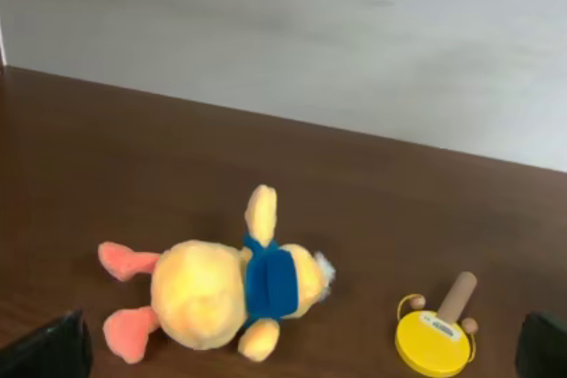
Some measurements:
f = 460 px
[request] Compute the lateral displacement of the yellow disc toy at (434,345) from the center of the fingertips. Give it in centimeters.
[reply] 8.8 right
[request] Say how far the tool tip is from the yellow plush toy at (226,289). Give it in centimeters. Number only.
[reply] 18.5
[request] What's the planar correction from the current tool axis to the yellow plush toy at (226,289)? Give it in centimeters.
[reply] 4.8 left, 10.7 down
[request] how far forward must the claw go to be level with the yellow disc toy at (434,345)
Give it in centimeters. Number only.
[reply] 15.8
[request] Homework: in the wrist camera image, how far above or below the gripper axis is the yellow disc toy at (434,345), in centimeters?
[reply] 16.7 down
